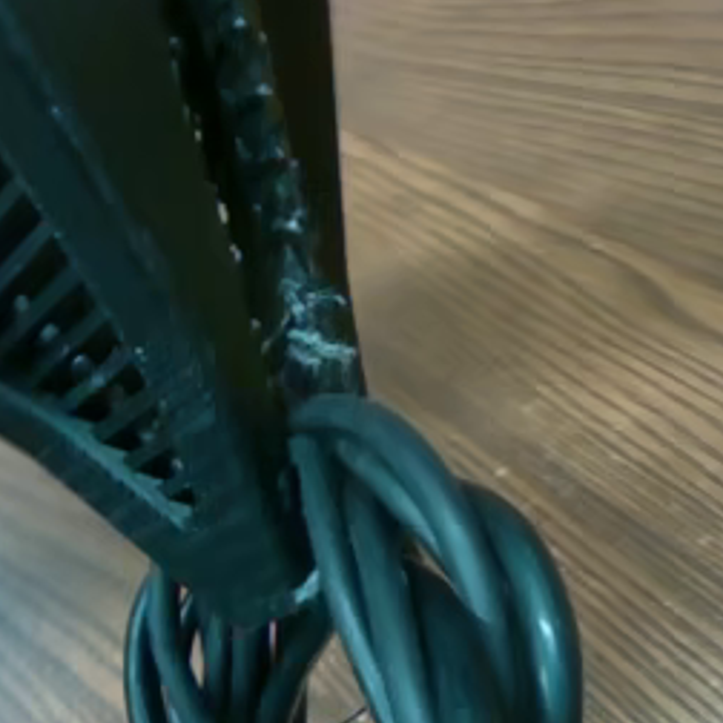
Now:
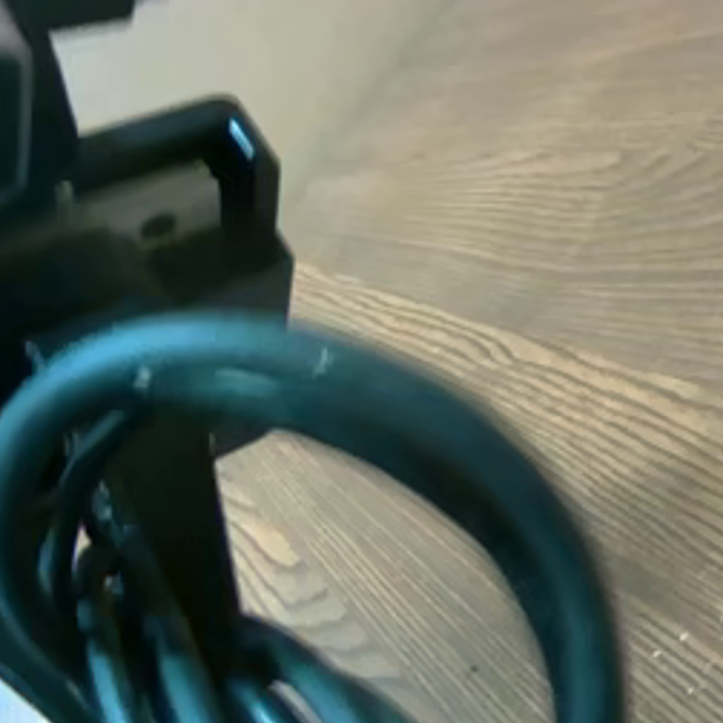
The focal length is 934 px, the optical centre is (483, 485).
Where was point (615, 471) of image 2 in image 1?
[430, 284]
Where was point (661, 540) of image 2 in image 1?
[482, 366]
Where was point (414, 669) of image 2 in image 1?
hidden
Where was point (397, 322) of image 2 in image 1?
hidden
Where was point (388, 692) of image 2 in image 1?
hidden
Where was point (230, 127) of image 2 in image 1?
moved
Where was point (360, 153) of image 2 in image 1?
out of view
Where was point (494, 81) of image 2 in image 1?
out of view
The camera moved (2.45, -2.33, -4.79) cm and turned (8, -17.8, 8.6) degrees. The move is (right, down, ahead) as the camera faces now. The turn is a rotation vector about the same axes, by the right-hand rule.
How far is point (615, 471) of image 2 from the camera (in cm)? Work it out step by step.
Match in image 1: (430, 284)
Lens distortion: small
Corrected for the turn = (430, 284) rotated by (-8, 17.8, -8.6) degrees = (703, 402)
Shift in x = 703 - 615 = 88 px
Pixels from centre = 703 - 483 = 220 px
Depth = (focal length × move right - pixels from centre × move ahead) / shift = (934 × 2.45 - 220 × (-4.79)) / 88 = (2288.3 - (-1053.8)) / 88 = 3342.1 / 88 = 38.0 cm
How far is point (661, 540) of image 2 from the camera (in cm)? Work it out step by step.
Match in image 1: (482, 366)
Lens distortion: small
Corrected for the turn = (482, 366) rotated by (-8, 17.8, -8.6) degrees = (771, 474)
Shift in x = 771 - 661 = 110 px
Pixels from centre = 771 - 483 = 288 px
Depth = (focal length × move right - pixels from centre × move ahead) / shift = (934 × 2.45 - 288 × (-4.79)) / 110 = (2288.3 - (-1379.52)) / 110 = 3667.82 / 110 = 33.3 cm
